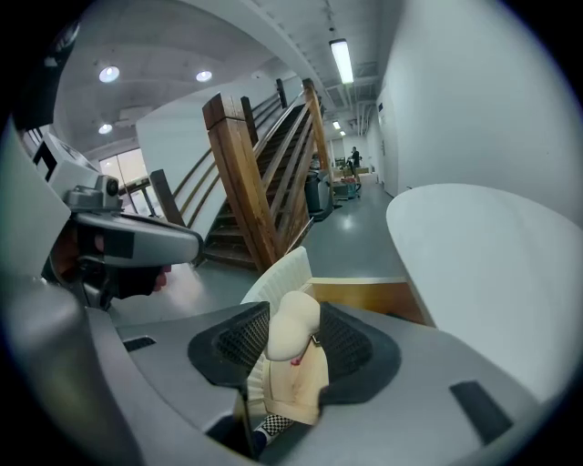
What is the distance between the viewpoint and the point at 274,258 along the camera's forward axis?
919mm

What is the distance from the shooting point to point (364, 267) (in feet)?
3.68

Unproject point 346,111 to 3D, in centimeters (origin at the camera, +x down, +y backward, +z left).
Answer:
(-396.8, -336.0, -161.3)

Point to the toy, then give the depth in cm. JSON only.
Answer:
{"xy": [292, 364], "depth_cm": 21.1}

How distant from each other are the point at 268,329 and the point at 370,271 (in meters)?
1.18

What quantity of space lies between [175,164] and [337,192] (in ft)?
9.66

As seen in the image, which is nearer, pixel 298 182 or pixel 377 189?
pixel 298 182

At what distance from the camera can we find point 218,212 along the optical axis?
2.01 metres

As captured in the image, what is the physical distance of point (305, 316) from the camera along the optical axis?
10.4 centimetres

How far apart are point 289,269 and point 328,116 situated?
535.1 centimetres

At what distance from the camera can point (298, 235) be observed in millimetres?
1636

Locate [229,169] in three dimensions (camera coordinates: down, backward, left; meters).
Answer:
(-0.348, -0.644, 0.351)

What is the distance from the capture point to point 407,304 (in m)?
0.21

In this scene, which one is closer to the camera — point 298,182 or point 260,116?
point 298,182

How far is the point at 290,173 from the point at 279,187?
215 millimetres

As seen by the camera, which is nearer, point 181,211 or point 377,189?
point 181,211

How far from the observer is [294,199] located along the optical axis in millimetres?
1514

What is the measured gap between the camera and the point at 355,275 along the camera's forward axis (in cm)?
107.4
